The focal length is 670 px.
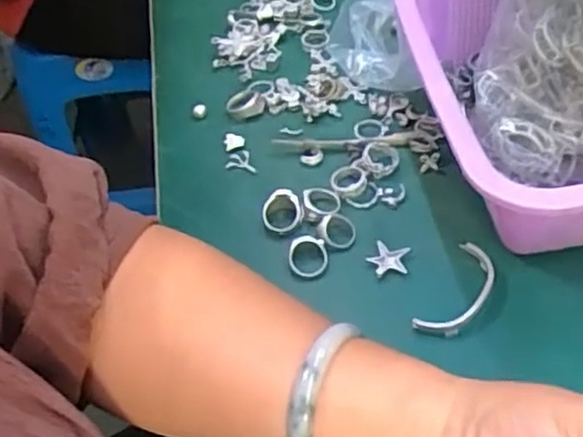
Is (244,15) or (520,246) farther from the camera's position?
(244,15)

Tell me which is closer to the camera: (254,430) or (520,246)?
(254,430)

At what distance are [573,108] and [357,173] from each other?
14.0cm

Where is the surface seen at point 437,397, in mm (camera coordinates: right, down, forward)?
(57, 69, 261)

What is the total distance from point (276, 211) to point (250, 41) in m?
0.181

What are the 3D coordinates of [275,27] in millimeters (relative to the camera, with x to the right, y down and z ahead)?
(-13, -157, 552)

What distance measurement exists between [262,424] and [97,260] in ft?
0.334

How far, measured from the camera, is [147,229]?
1.117 ft

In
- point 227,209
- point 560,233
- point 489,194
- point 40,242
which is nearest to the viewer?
point 40,242

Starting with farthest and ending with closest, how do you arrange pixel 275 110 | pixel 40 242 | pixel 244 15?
pixel 244 15 > pixel 275 110 > pixel 40 242

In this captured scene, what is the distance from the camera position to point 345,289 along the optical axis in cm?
38.6

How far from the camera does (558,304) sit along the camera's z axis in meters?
0.368

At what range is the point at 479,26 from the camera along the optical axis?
1.566 ft

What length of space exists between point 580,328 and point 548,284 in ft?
0.101

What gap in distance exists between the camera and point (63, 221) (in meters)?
0.293

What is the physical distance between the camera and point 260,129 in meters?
0.476

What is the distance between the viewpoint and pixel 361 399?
272mm

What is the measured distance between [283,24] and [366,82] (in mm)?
108

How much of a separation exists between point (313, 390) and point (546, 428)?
9.0 centimetres

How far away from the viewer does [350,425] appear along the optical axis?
26.9 cm

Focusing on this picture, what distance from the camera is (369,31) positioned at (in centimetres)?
53.0

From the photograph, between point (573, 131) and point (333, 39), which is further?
point (333, 39)

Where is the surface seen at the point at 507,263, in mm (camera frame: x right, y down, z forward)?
(124, 26, 386)
